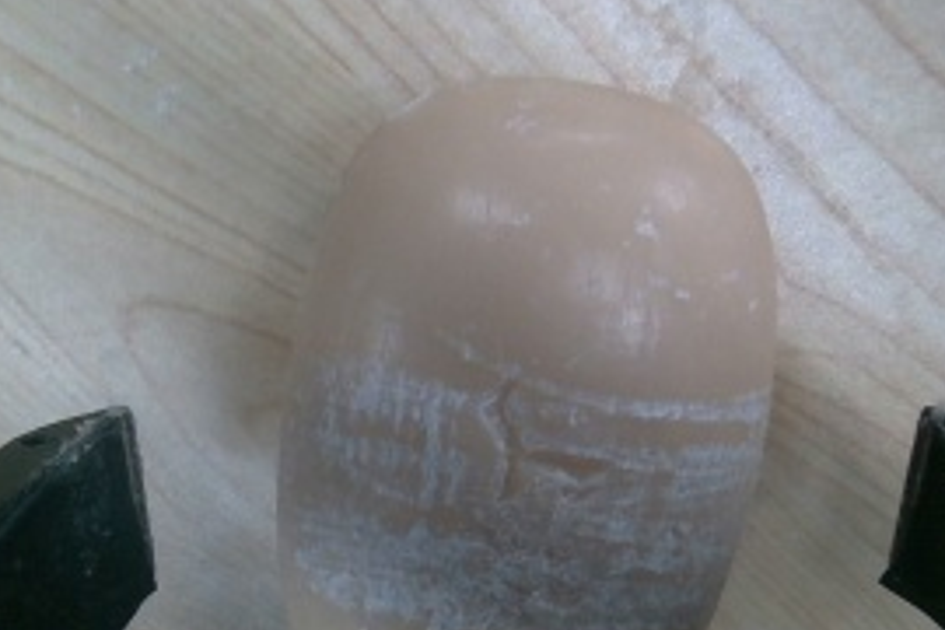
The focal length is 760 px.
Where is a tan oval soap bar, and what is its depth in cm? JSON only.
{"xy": [526, 418], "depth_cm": 7.3}
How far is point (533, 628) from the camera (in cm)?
7.9
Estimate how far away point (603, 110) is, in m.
0.07
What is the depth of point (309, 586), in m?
0.08
